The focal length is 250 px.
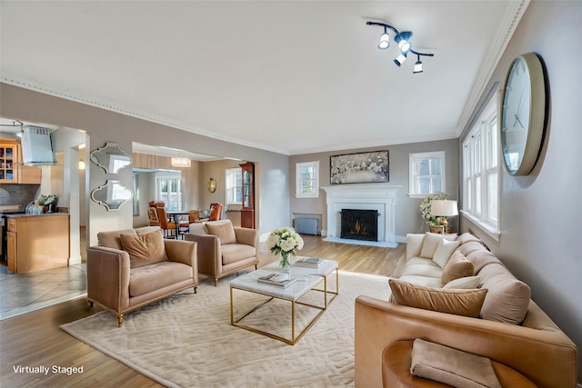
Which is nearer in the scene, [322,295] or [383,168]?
[322,295]

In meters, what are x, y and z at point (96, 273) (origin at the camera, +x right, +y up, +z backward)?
(-2.05, -0.85, -2.63)

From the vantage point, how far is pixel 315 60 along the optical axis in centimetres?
247

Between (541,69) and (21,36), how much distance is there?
3806 mm

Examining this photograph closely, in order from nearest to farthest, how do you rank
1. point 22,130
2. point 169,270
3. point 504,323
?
1. point 504,323
2. point 169,270
3. point 22,130

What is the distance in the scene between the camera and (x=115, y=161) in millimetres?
3652

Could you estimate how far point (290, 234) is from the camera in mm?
2781

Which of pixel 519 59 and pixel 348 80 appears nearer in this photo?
pixel 519 59

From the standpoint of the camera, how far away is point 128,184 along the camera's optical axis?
3.83 m

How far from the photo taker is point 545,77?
4.70 feet

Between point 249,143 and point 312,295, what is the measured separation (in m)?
4.20

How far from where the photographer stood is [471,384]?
0.96 metres

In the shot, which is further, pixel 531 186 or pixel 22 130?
pixel 22 130

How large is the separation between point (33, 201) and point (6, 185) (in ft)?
1.70

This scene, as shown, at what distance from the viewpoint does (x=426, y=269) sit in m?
2.72

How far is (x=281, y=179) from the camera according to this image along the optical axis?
7.51 meters

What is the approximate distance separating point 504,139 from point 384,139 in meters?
4.28

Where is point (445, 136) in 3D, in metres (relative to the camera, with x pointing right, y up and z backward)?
(3.48, 1.29, -5.62)

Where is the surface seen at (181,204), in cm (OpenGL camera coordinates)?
(-406, -40, -923)

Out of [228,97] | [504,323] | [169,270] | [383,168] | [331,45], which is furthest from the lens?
[383,168]

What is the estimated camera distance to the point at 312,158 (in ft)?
24.6

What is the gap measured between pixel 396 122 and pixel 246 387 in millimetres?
4637

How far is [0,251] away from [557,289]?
25.0 ft
